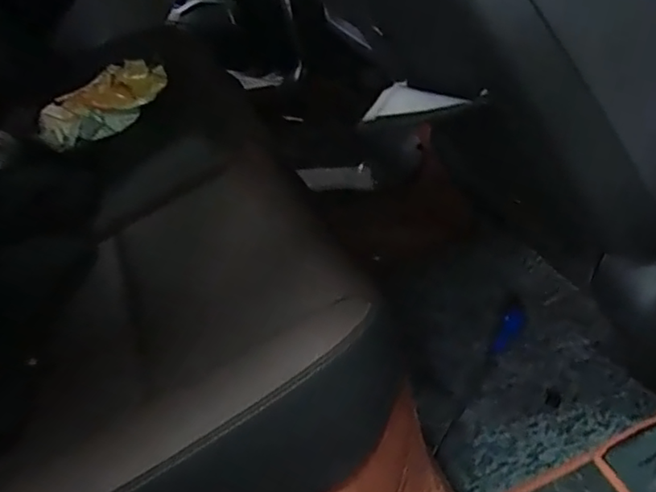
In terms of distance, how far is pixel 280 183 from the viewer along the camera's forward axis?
89.2 cm

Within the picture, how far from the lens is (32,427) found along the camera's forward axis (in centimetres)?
59.6

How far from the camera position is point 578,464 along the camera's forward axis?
24.39 inches

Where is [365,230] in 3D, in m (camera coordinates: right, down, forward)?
(0.060, -0.024, 0.973)

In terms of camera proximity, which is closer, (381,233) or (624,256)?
(624,256)

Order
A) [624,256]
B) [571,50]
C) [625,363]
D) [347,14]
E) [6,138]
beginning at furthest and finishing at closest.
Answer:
1. [347,14]
2. [6,138]
3. [625,363]
4. [624,256]
5. [571,50]

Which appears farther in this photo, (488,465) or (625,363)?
(625,363)

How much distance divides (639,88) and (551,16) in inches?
4.29

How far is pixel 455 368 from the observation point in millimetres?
852

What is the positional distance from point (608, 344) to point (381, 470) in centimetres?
44.9

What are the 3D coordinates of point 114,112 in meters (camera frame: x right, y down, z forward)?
(-0.337, -0.216, 1.048)

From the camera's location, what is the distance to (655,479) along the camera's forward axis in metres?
0.599

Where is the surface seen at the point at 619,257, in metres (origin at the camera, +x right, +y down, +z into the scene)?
(0.310, 0.012, 0.624)

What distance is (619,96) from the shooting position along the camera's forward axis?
0.468m

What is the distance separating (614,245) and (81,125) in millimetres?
792

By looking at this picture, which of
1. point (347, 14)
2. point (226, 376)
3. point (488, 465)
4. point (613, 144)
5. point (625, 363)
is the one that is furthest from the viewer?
point (347, 14)

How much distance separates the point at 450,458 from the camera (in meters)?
0.733

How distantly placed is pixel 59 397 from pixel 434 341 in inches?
19.88

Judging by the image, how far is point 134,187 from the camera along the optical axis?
93.4cm

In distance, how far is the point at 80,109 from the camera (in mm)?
995

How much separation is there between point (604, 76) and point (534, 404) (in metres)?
0.480

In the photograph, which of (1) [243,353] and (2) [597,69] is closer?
(2) [597,69]

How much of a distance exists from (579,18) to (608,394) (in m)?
0.546
